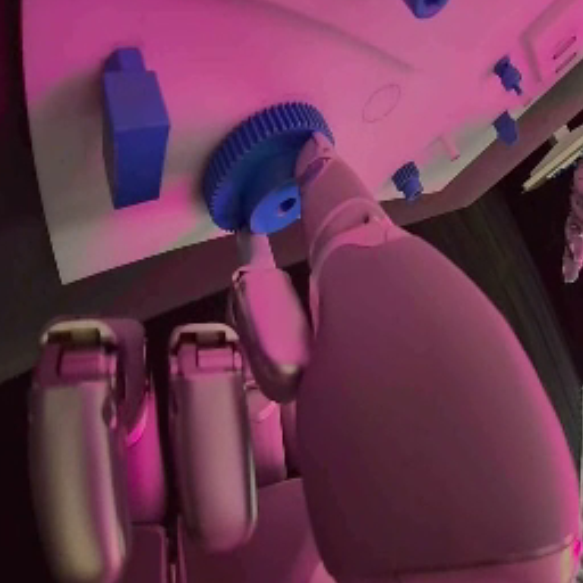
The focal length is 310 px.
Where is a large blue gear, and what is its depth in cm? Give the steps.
Position in the image: (249, 176)
Edge pixels: (237, 229), (290, 103)
Apparent size = √((290 - 237)² + (229 - 103)²) = 137 px
Actual size ≈ 5.0 cm
Depth = focal length · actual size / apparent size = 310 · 5.0 / 137 = 11.3 cm
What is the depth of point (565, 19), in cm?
13.0
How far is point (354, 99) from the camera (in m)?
0.129
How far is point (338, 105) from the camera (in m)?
0.128
